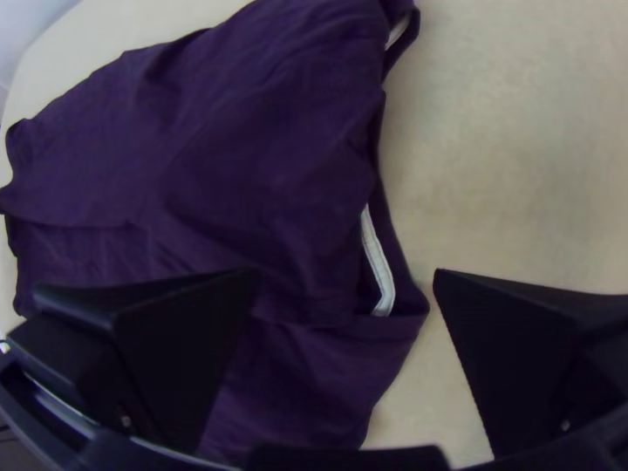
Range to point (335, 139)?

Around 0.149m.

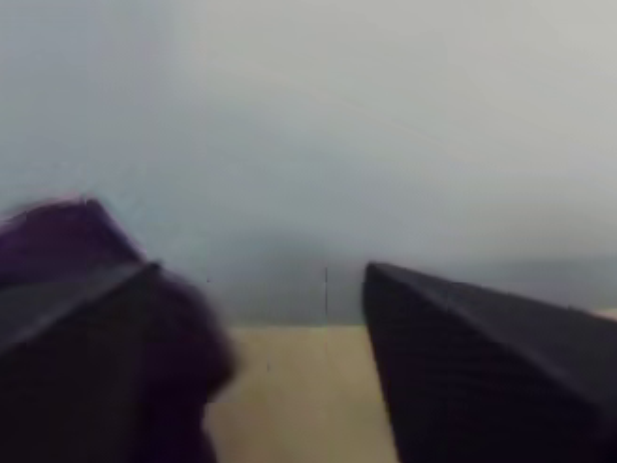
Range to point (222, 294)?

Around 0.299m.

